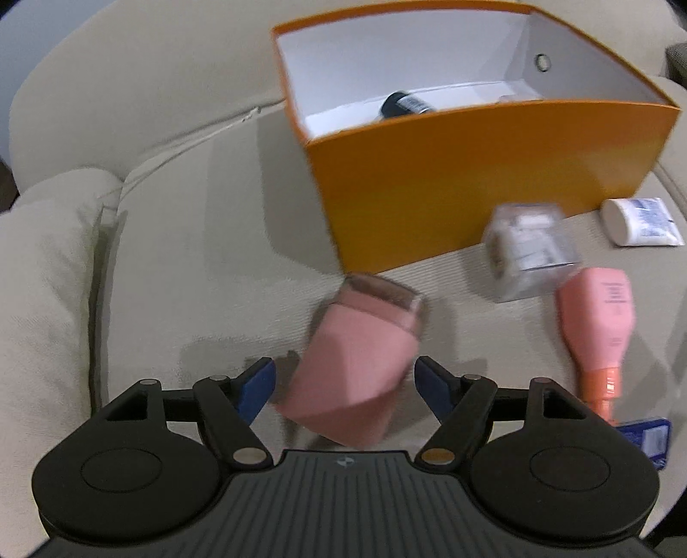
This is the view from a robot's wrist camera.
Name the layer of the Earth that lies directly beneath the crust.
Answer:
The mantle
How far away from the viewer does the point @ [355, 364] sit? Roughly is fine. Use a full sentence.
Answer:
Seen from the camera, the point @ [355, 364] lies at a depth of 14 cm.
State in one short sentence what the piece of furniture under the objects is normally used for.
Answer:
It is normally used for sitting on.
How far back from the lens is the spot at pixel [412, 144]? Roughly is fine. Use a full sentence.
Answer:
The distance between the lens and the spot at pixel [412, 144] is 13 cm.
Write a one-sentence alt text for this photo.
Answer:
A black two-fingered gripper reaches towards a pink container on a pale sofa, beside an open orange box and several small items.
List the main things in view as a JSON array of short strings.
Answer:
["black gripper", "pink container", "orange box with white interior", "dark cylindrical item", "clear plastic container", "small white tube", "pink bottle with orange neck", "small blue and white item", "pale sofa"]
